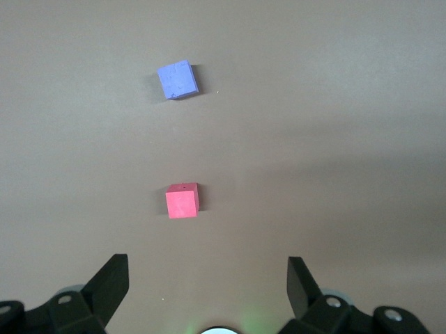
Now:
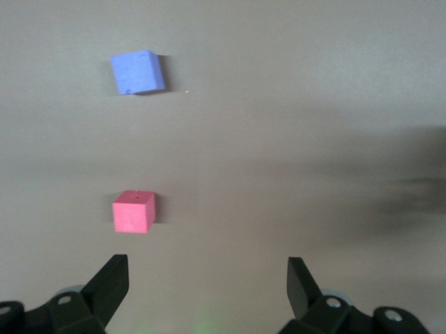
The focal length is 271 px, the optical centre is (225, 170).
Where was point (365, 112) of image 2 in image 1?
[368, 90]
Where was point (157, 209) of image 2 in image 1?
[200, 198]
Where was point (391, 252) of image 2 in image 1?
[411, 212]
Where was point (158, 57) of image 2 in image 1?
[191, 66]
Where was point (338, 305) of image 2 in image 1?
on the gripper
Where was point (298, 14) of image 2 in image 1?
[302, 17]
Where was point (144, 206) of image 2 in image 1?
[192, 192]
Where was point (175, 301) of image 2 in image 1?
[223, 283]
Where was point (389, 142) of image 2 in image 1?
[393, 113]
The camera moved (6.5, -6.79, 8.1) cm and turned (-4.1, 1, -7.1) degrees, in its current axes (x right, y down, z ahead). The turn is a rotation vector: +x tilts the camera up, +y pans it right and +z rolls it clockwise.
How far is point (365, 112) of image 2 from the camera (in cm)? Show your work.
Match in image 1: (368, 90)
Lens distortion: small
Without the rotation = (368, 90) rotated by (4.1, -1, 7.1) degrees = (375, 88)
Disparity in y = 88 - 112 = -24 px
Pixels from centre = 88 - 170 = -82 px
Depth = (focal length * move down - pixels from centre * move ahead) / disparity = (271 * (-6.79) - (-82) * 8.1) / (-24) = (-1840.09 - (-664.2)) / (-24) = -1175.89 / (-24) = 49.0 cm
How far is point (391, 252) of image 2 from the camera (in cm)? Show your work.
Match in image 1: (411, 212)
Lens distortion: small
Without the rotation = (411, 212) rotated by (4.1, -1, 7.1) degrees = (397, 214)
Disparity in y = 214 - 252 = -38 px
Pixels from centre = 214 - 170 = 44 px
Depth = (focal length * move down - pixels from centre * move ahead) / disparity = (271 * (-6.79) - 44 * 8.1) / (-38) = (-1840.09 - 356.4) / (-38) = -2196.49 / (-38) = 57.8 cm
